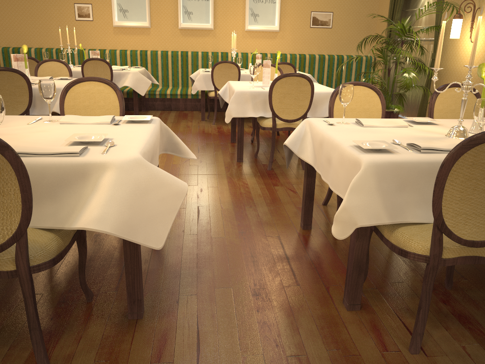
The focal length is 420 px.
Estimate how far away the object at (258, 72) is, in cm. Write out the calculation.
Edges: (257, 63), (256, 82)
Real size ≈ 23.2 cm
Size in pixels = √((257 − 256)² + (82 − 63)²) = 19 px
Depth = focal length × real size ÷ size in pixels = 420 × 23.2 ÷ 19 = 512.8 cm
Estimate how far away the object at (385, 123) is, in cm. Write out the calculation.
Edges: (355, 122), (406, 122)
Real size ≈ 30.3 cm
Size in pixels = 406 − 355 = 51 px
Depth = focal length × real size ÷ size in pixels = 420 × 30.3 ÷ 51 = 249.5 cm
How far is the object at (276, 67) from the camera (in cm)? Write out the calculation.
Edges: (279, 50), (275, 78)
Real size ≈ 31.6 cm
Size in pixels = √((279 − 275)² + (78 − 50)²) = 28 px
Depth = focal length × real size ÷ size in pixels = 420 × 31.6 ÷ 28 = 474.0 cm
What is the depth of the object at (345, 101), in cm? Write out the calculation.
Edges: (346, 83), (343, 124)
Real size ≈ 24.3 cm
Size in pixels = √((346 − 343)² + (124 − 83)²) = 41 px
Depth = focal length × real size ÷ size in pixels = 420 × 24.3 ÷ 41 = 248.9 cm
